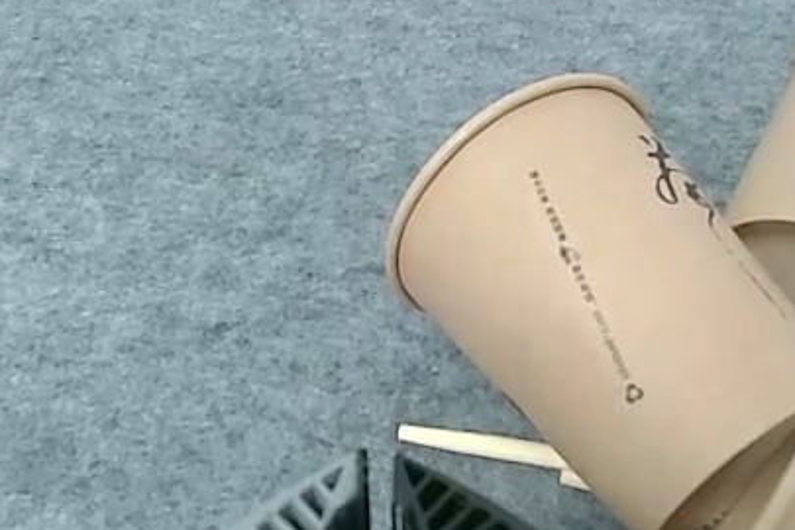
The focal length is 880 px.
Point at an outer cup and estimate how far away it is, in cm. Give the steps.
Location: (558, 242)
Edges: (464, 128), (749, 473)
Size in pixels = √((749 − 464)² + (473 − 128)²) = 447 px
Real size ≈ 8.7 cm
Depth = focal length × real size / size in pixels = 880 × 8.7 / 447 = 17.1 cm
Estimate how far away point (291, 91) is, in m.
0.301
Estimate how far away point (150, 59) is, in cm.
31.3
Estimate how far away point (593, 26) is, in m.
0.324
